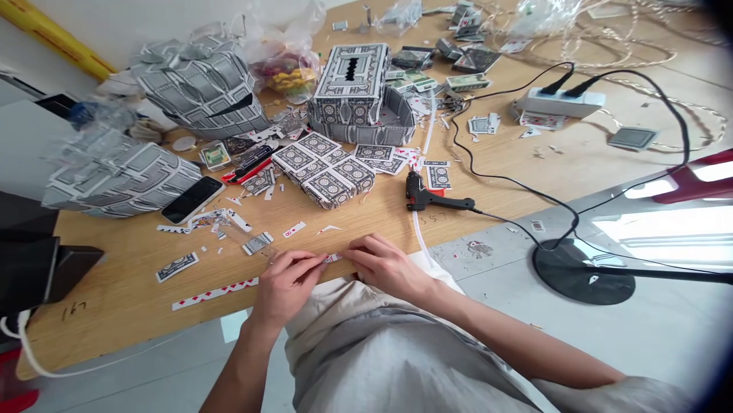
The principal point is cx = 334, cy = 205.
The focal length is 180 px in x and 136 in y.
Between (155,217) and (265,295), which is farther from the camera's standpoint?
(155,217)

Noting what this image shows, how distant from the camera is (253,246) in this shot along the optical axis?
0.347m

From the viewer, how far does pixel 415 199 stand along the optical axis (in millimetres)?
324

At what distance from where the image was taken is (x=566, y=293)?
0.874m

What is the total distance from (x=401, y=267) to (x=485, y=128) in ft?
1.474

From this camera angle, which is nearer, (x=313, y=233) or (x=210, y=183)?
(x=313, y=233)

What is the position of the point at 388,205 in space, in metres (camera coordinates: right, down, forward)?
(0.105, 0.001, 0.349)

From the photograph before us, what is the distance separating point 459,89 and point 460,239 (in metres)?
0.924

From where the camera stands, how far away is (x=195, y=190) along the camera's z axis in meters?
0.473

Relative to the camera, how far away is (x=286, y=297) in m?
0.248

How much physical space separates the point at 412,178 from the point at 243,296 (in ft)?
1.361

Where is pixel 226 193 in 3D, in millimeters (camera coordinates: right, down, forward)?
(-249, -37, 413)

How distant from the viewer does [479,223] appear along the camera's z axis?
0.321 meters

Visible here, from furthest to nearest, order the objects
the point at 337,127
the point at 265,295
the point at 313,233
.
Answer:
the point at 337,127 > the point at 313,233 > the point at 265,295

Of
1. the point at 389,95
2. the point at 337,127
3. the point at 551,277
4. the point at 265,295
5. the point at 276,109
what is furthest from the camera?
the point at 551,277

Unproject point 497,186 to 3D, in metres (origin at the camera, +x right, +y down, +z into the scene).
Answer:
(0.311, -0.048, 0.342)

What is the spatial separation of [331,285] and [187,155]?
23.45 inches

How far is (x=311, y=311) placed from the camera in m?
0.394

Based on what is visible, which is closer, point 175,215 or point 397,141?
point 397,141

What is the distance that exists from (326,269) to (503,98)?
65.2cm

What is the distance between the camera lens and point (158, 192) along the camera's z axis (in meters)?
0.380

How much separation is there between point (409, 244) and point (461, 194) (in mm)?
165

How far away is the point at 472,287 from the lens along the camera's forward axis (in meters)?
0.910
